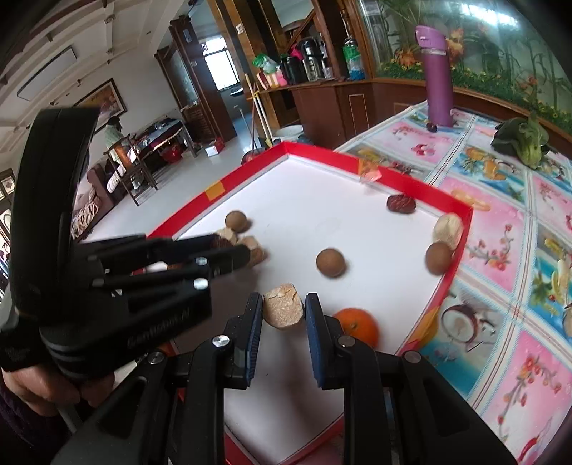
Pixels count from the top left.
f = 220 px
Seen from the camera, of the point at <142, 281> and the point at <116, 128> the further one is the point at <116, 128>.
The point at <373, 145> has a depth from the camera of 0.298 m.
Between the point at <470, 247> and the point at <154, 171>, the one that comes first in depth is the point at <470, 247>.
For the point at <196, 93> versus the point at <191, 313>, the deeper object is the point at <196, 93>.
The actual distance between the point at <470, 247> and the point at <154, 171> is close to 4.288 m.
